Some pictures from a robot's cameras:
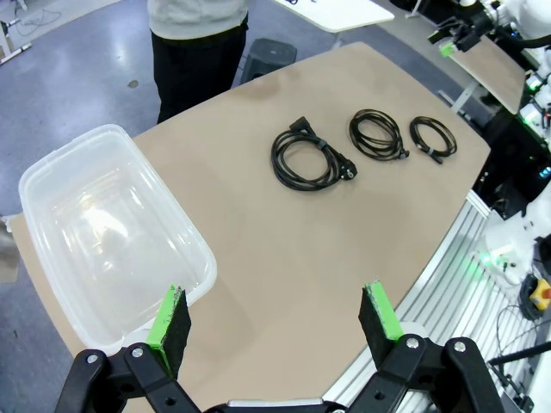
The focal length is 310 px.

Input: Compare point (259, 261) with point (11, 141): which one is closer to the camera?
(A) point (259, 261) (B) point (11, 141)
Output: (A)
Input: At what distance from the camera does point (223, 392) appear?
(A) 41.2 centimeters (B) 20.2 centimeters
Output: (A)
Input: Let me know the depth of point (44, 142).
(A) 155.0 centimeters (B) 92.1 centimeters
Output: (A)
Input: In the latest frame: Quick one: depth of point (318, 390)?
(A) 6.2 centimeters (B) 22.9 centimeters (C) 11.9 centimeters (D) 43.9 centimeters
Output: (D)
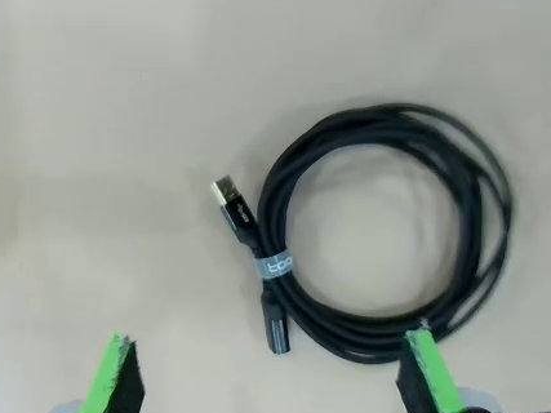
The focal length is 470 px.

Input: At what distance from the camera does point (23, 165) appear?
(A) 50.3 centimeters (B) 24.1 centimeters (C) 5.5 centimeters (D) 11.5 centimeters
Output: (B)
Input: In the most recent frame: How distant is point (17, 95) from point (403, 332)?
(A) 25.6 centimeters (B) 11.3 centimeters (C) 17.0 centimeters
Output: (A)
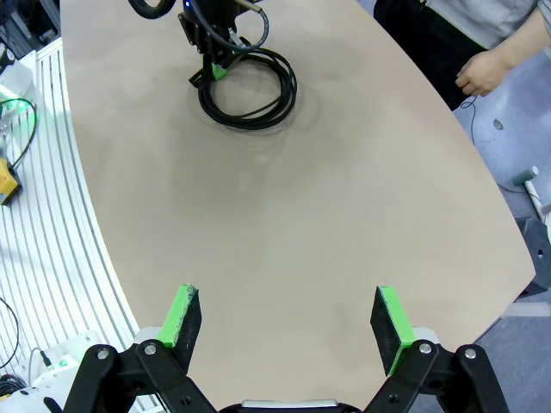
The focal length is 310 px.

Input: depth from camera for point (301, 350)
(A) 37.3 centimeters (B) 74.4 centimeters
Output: (A)
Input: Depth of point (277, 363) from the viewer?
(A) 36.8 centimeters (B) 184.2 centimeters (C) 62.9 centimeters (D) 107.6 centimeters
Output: (A)
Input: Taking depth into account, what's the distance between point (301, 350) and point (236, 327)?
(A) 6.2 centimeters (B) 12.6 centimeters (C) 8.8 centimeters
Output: (C)
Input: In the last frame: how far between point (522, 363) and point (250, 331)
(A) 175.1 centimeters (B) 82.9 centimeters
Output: (A)
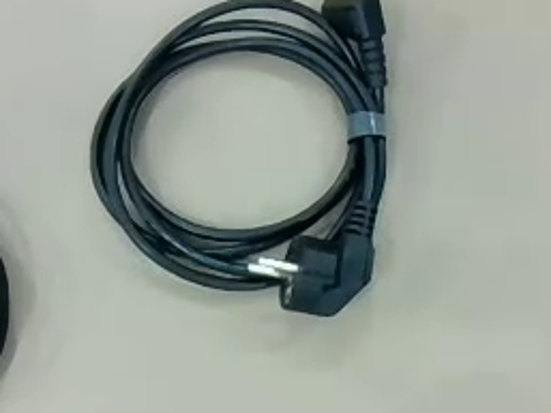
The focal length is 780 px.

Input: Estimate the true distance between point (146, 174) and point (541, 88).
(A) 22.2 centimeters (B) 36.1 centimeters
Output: (A)
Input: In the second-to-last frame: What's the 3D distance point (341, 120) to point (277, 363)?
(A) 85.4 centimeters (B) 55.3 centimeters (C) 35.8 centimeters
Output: (C)
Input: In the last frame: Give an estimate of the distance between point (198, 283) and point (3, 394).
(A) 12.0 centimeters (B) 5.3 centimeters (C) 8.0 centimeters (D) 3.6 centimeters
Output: (A)
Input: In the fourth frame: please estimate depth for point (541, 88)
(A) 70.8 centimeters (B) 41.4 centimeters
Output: (B)
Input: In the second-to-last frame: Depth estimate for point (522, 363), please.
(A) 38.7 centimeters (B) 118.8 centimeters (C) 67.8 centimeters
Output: (B)
